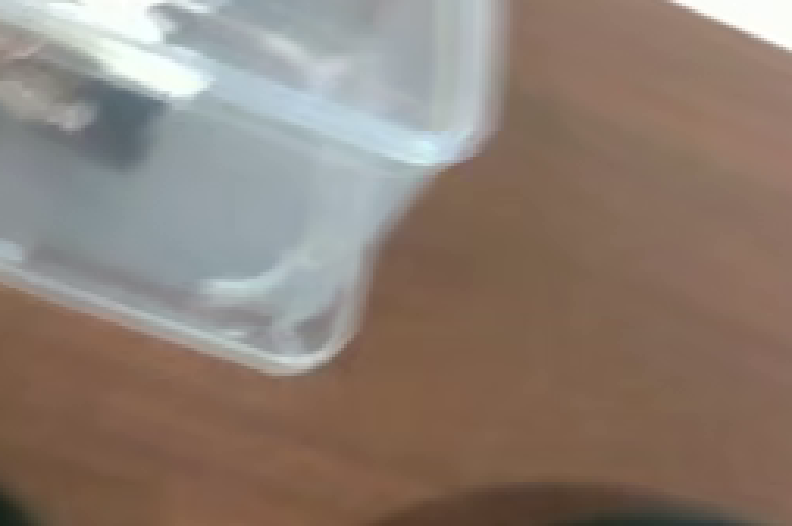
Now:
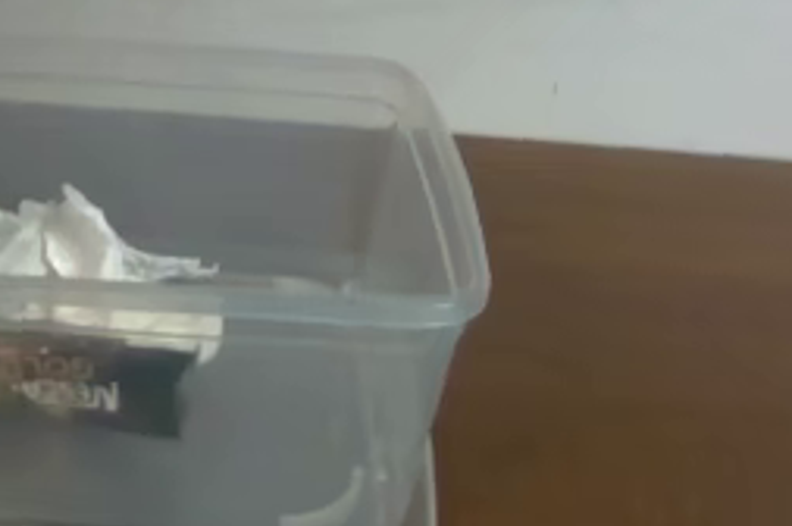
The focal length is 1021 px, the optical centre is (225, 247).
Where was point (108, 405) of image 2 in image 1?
[67, 125]
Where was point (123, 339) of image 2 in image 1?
[105, 64]
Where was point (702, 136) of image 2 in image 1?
[728, 4]
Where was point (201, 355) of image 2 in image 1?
[176, 105]
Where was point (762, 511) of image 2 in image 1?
[642, 386]
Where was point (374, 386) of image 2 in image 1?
[335, 188]
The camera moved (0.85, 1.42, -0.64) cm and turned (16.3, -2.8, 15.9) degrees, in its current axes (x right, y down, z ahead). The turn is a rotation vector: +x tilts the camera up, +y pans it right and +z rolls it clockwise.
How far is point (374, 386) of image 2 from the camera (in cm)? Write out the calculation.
In image 1: (335, 188)
Lens distortion: small
With the camera's turn undone = (335, 188) rotated by (-16.3, 2.8, -15.9) degrees = (408, 443)
Shift in y = 443 - 386 = 57 px
Pixels from centre = 443 - 247 = 196 px
Depth = (focal length * move down - pixels from centre * move ahead) / shift = (1021 * 1.42 - 196 * (-0.64)) / 57 = (1449.82 - (-125.44)) / 57 = 1575.26 / 57 = 27.6 cm
